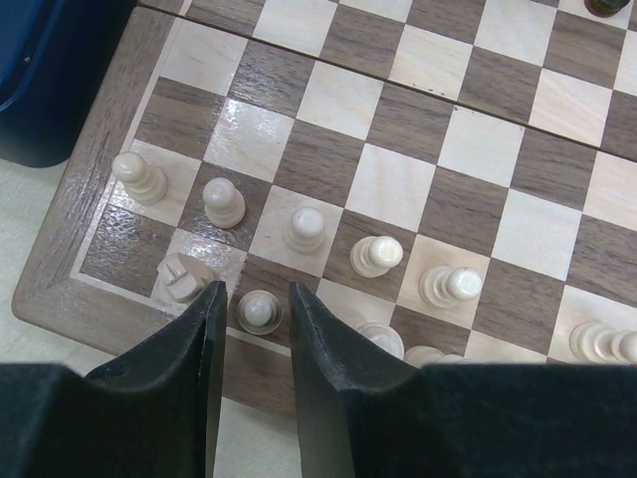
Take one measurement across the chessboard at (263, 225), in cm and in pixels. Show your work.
Physical size: about 21.5 cm
Edges: (68, 167), (584, 321)
Apparent size = sqrt((584 - 68)^2 + (321 - 167)^2) = 538 px
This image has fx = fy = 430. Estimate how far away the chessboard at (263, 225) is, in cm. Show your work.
Depth = focal length * physical size / apparent size = 430 * 21.5 / 538 = 17.2 cm
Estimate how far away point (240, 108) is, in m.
0.181
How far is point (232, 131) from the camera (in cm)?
18.0
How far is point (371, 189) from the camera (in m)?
0.175
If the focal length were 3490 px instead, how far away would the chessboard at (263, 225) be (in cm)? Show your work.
Depth = focal length * physical size / apparent size = 3490 * 21.5 / 538 = 139.5 cm
